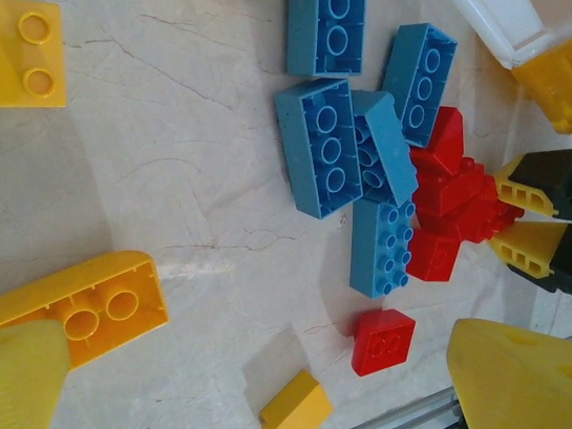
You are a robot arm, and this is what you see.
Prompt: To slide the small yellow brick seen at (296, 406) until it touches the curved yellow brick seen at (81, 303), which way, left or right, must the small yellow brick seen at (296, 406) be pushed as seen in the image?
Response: Left

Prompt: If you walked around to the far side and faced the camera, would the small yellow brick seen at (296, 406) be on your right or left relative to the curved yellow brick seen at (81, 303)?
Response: Left

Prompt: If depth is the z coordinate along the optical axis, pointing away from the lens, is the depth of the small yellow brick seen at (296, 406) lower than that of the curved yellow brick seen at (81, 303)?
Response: No

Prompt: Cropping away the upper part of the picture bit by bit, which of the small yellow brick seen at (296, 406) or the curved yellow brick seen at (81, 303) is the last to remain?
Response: The small yellow brick

